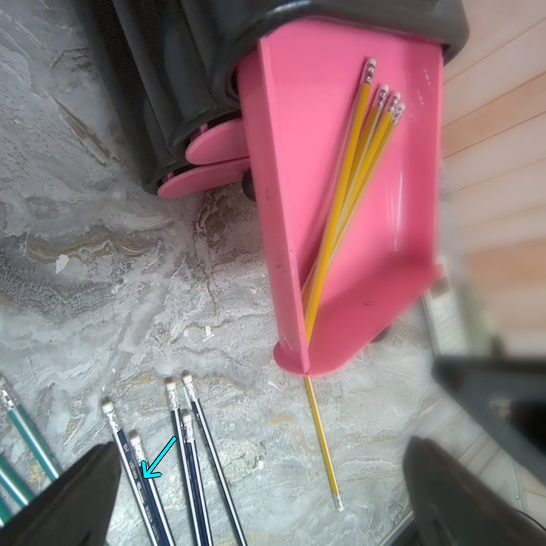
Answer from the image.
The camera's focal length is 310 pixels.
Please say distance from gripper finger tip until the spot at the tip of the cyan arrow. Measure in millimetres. Around 168 mm to the spot at the tip of the cyan arrow.
